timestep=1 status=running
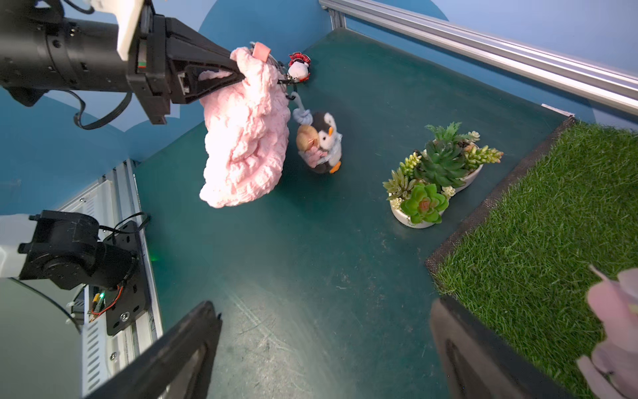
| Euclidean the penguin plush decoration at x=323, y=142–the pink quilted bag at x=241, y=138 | 16.1 centimetres |
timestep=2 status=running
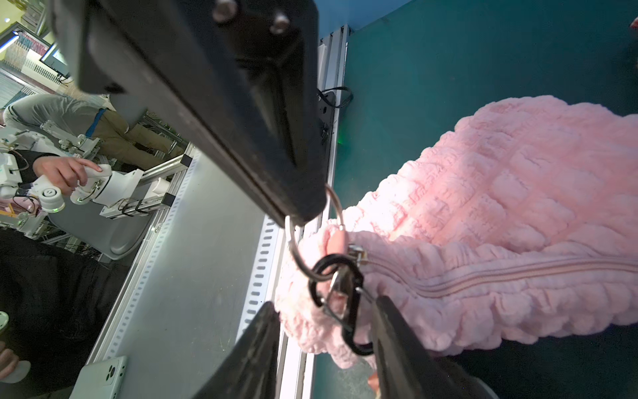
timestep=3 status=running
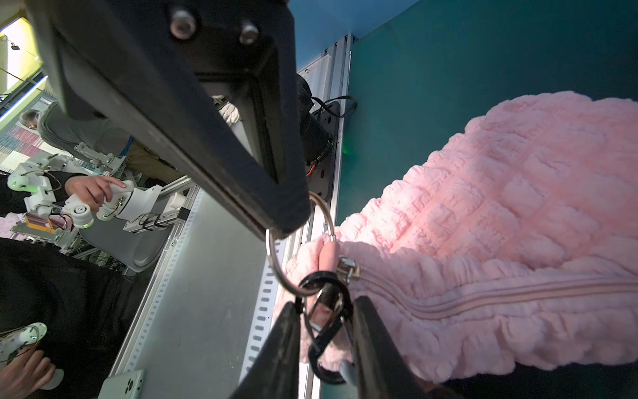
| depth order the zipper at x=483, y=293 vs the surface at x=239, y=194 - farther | the zipper at x=483, y=293 |
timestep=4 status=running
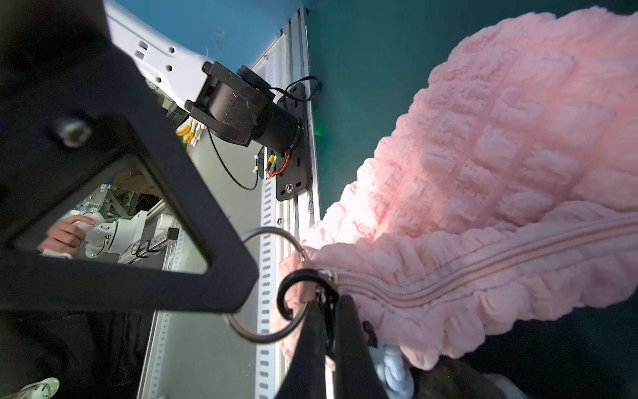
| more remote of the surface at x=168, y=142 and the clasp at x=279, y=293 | the clasp at x=279, y=293 |
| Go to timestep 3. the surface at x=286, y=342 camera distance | 7.1 centimetres |
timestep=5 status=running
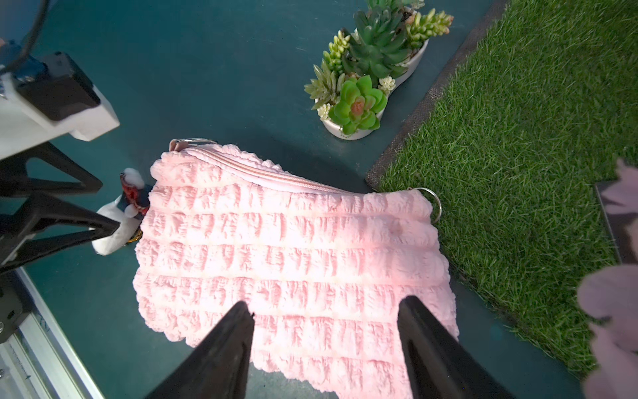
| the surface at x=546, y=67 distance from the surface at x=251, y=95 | 36.5 centimetres |
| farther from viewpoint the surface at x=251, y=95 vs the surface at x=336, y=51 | the surface at x=251, y=95 |
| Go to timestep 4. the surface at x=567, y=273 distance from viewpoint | 10.3 centimetres |
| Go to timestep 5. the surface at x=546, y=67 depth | 26.3 centimetres |
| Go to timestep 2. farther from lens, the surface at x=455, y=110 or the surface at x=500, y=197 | the surface at x=455, y=110 |
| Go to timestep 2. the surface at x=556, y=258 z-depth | 12.2 centimetres |
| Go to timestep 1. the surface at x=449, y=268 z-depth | 30.6 centimetres |
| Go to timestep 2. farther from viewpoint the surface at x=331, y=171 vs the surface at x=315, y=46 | the surface at x=331, y=171 |
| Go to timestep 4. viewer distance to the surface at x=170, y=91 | 25.9 centimetres |
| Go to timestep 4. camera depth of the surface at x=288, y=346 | 12.6 centimetres |
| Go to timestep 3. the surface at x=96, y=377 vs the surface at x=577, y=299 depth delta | 51.4 centimetres |
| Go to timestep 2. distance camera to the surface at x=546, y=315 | 12.0 centimetres |
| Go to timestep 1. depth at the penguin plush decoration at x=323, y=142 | 36.3 centimetres |
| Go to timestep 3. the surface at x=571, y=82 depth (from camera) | 21.8 centimetres |
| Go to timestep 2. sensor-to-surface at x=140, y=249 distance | 62.5 centimetres |
